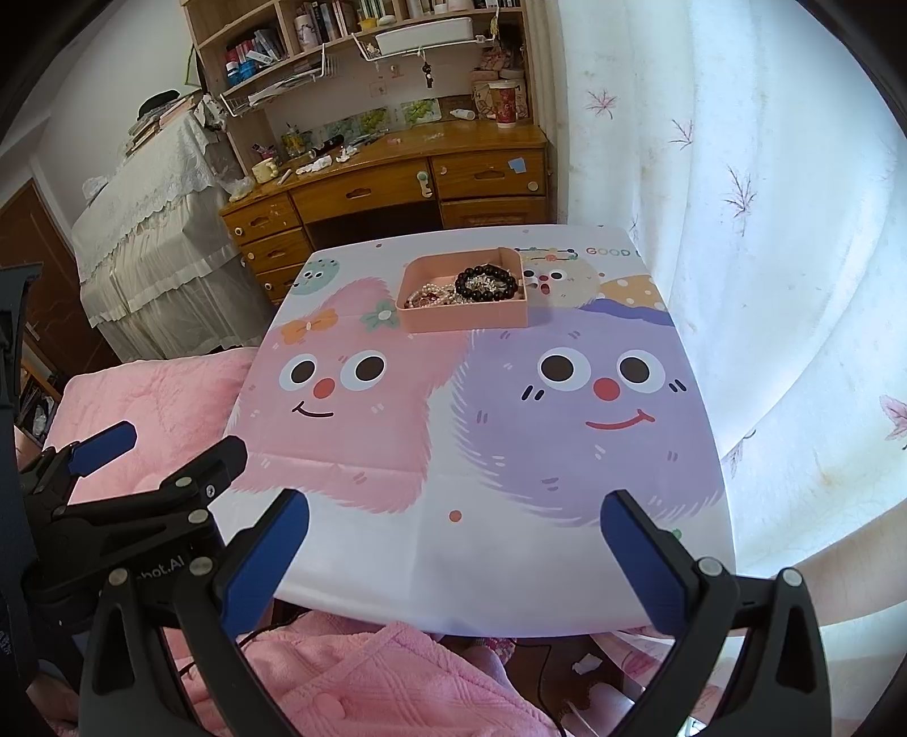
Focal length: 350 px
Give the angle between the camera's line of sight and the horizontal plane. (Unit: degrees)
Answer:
51°
